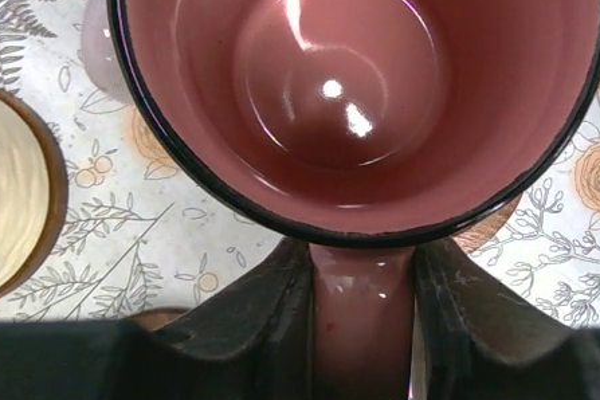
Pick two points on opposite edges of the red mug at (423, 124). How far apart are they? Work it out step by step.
True size ~ 7.0 cm
Edge pixels: (149, 124), (577, 124)
Apparent size = 577 - 149 = 428 px
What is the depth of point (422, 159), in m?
0.14
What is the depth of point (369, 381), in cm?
11.2
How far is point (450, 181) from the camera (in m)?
0.12
